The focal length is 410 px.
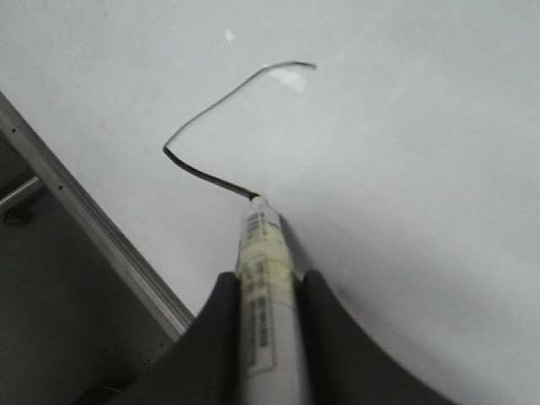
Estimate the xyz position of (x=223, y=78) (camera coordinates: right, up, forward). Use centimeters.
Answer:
(-2.2, 5.2, 18.6)

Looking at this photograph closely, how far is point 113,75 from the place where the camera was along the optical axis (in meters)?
0.223

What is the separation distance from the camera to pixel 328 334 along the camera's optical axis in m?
0.082

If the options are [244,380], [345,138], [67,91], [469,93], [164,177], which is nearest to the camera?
[244,380]

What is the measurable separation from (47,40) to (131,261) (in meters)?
0.143

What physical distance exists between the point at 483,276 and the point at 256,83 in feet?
0.375

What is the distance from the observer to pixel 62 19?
0.786ft

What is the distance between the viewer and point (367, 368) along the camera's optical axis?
0.233ft

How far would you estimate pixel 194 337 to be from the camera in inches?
3.23

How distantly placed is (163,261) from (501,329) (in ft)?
0.513

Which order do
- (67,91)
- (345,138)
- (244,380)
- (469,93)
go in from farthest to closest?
(67,91), (345,138), (469,93), (244,380)

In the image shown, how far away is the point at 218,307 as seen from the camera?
9.4 cm

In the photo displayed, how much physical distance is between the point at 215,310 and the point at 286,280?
0.020 metres

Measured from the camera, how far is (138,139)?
21.8cm

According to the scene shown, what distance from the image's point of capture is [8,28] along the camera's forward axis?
0.270m

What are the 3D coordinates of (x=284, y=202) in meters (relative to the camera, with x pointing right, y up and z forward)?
(0.005, -0.004, 0.178)

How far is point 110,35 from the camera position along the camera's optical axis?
220 millimetres

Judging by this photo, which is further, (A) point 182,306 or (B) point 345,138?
(A) point 182,306

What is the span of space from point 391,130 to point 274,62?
57 millimetres

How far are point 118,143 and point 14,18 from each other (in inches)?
4.82

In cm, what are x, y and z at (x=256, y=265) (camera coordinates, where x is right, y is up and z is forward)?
(-0.4, -1.9, 10.8)

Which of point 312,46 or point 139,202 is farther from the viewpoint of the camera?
point 139,202

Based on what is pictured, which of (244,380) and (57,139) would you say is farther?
(57,139)
